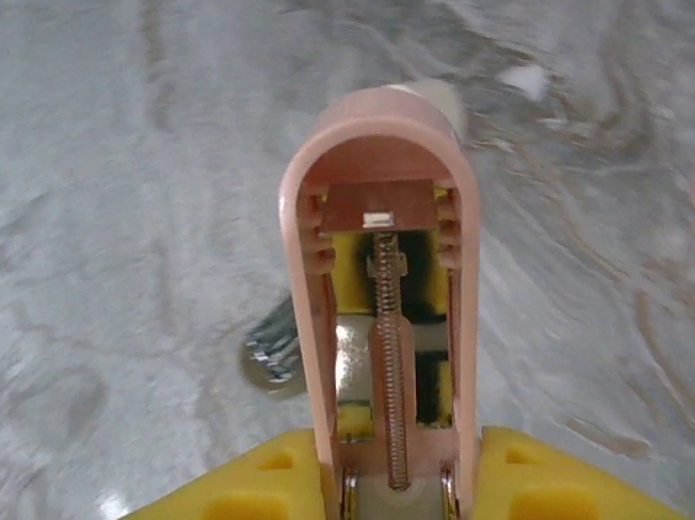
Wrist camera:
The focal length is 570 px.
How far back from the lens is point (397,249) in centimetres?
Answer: 7.1 cm.
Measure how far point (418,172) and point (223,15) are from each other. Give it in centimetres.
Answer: 27.6 cm.
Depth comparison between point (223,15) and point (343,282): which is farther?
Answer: Point (223,15).
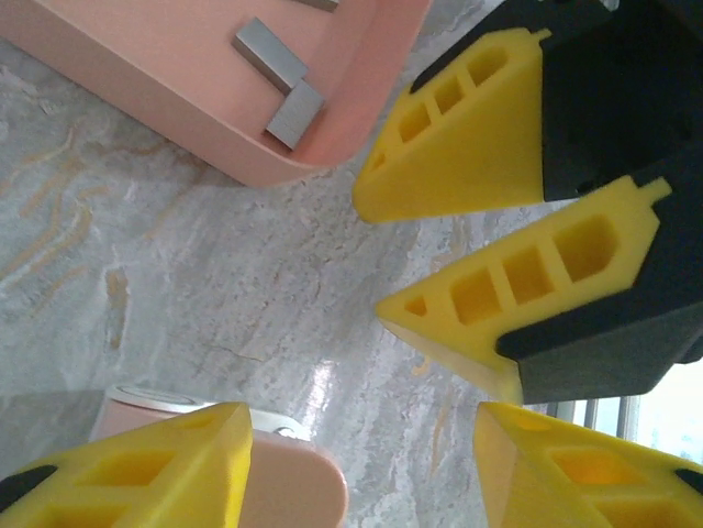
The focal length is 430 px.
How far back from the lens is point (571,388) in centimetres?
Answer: 9.5 cm.
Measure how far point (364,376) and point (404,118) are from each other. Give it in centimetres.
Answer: 9.6 cm.
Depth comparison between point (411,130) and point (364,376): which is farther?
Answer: Point (364,376).
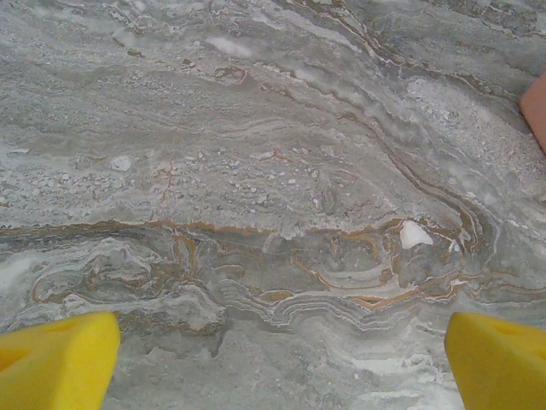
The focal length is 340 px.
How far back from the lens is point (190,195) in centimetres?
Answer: 19.1 cm.
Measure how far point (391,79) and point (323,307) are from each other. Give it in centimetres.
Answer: 17.9 cm.
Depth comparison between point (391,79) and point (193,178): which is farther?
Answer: Point (391,79).
